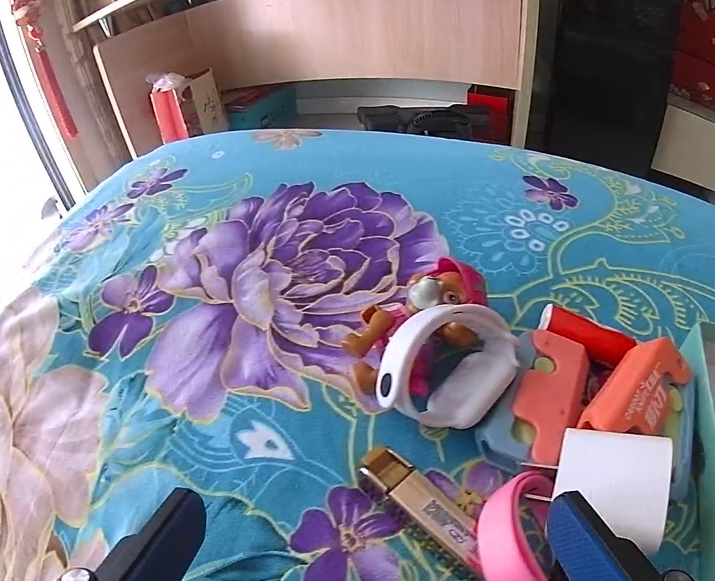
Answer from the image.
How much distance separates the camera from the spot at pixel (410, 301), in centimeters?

19.4 centimeters

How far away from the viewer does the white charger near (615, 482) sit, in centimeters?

10.5 centimeters

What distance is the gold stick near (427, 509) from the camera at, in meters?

0.128 meters

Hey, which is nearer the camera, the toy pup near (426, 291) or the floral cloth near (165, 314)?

The toy pup

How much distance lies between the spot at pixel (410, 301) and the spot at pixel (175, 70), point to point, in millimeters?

1566 millimeters

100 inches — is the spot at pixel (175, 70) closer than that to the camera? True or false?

True

